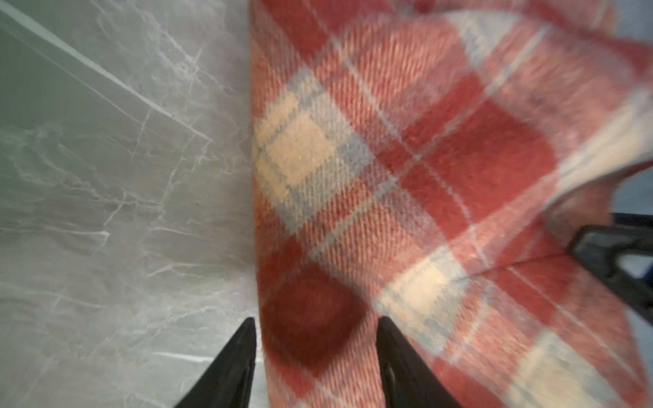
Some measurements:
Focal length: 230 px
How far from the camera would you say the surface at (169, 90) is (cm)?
12.0 cm.
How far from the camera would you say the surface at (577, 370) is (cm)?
10.9 cm.
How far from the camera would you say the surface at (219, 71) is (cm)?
12.3 cm.
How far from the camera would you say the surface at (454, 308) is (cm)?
11.4 cm.
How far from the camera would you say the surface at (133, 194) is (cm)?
12.0 cm.
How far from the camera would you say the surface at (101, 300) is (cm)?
12.0 cm.
